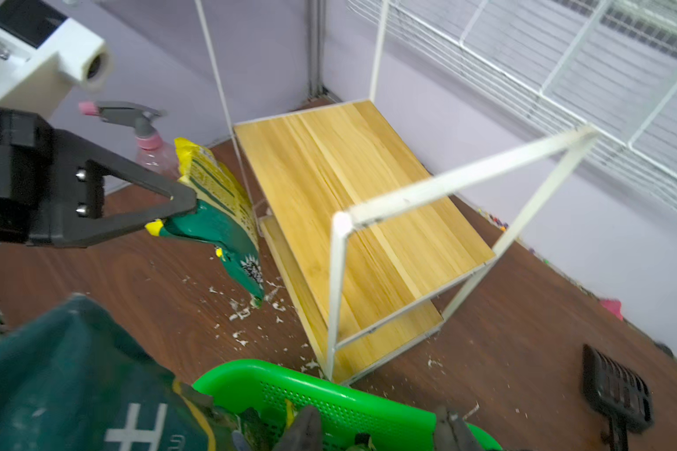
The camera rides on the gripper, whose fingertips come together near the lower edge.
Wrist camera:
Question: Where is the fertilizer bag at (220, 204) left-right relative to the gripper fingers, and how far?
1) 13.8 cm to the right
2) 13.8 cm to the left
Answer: 2) 13.8 cm to the left

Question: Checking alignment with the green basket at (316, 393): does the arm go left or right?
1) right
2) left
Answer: 2) left

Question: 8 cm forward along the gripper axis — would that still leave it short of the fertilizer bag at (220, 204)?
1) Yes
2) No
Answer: 1) Yes

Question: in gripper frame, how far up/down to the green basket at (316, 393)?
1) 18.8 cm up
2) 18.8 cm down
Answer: 2) 18.8 cm down

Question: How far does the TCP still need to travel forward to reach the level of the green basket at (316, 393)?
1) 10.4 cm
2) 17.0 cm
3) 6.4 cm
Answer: 2) 17.0 cm

